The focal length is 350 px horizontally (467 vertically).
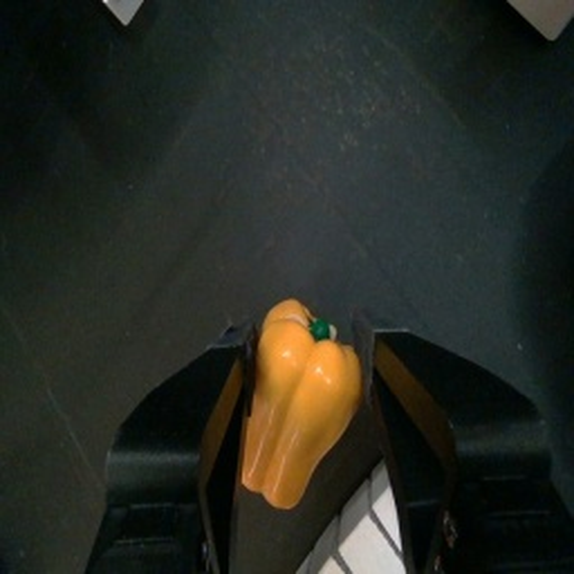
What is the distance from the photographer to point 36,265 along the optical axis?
10.08 inches

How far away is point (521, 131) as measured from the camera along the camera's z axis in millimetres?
188

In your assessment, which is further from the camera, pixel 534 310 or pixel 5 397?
pixel 5 397

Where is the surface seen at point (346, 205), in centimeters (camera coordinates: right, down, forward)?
(3.4, -3.5, 20.8)

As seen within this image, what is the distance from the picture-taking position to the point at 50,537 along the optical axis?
0.254 meters

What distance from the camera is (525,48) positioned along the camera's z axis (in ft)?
0.616

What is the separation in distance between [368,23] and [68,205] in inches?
8.75

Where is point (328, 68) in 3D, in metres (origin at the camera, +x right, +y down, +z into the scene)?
(0.024, -0.098, 0.211)

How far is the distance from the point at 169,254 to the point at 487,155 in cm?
19.6

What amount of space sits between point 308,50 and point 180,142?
93 mm

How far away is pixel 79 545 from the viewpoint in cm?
24.9

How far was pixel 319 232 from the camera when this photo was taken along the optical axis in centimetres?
21.2

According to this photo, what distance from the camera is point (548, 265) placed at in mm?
185

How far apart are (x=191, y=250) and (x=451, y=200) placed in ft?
0.522

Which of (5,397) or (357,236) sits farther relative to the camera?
(5,397)

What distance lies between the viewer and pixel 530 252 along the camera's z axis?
187 mm

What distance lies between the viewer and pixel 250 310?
22.1cm

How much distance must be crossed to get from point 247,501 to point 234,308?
94mm

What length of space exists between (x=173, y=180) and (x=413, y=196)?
0.497 feet

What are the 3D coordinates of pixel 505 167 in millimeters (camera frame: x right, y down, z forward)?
(118, -48, 190)

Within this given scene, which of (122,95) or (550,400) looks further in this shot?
(122,95)
